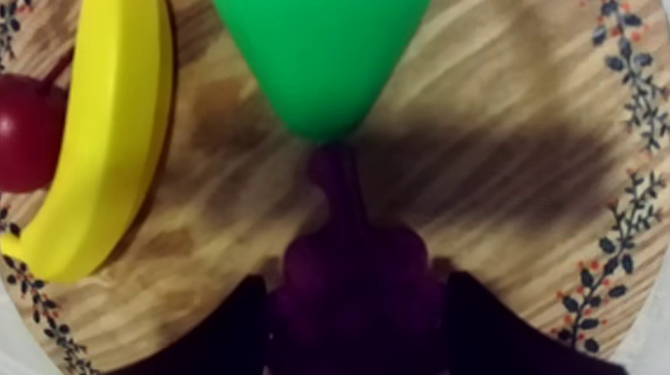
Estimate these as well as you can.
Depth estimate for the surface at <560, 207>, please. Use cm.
15.0 cm.
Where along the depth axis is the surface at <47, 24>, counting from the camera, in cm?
16.5 cm.
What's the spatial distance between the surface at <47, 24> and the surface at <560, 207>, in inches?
8.9 in.
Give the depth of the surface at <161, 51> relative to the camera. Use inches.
5.8 in.
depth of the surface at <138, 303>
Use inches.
7.5 in.
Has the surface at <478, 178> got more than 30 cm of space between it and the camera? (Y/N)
N.
